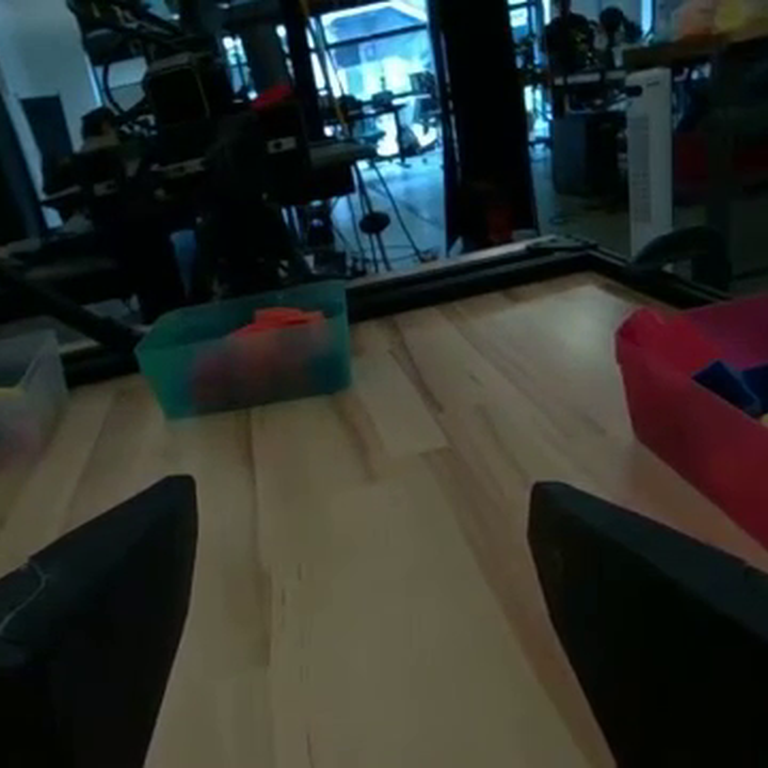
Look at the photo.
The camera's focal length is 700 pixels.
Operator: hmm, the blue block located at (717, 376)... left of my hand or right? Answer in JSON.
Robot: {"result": "right"}
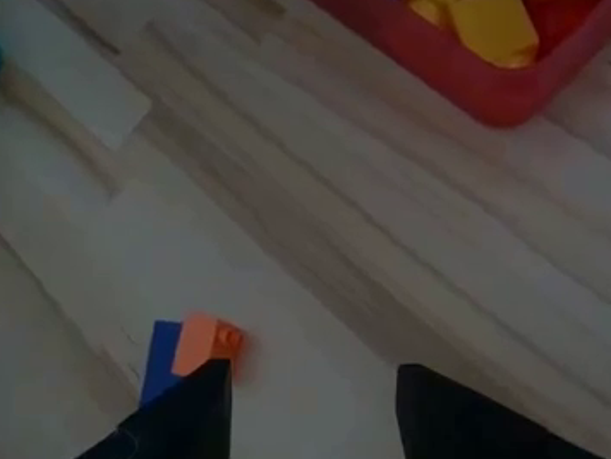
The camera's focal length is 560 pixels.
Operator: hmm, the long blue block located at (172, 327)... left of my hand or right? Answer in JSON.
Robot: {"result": "left"}
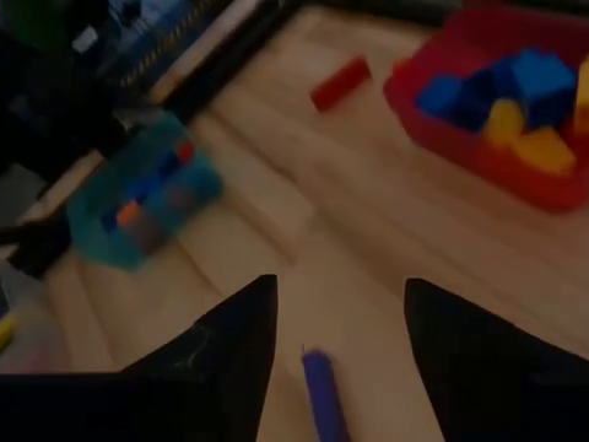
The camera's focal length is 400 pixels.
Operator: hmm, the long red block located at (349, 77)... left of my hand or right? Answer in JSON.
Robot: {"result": "right"}
